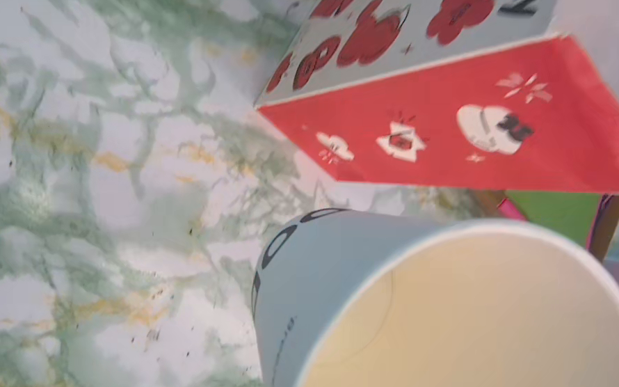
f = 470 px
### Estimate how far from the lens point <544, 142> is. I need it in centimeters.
25.8

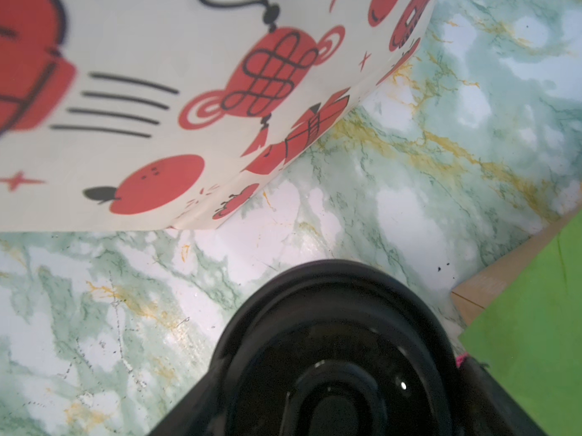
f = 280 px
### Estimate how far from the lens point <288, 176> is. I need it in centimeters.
21.9

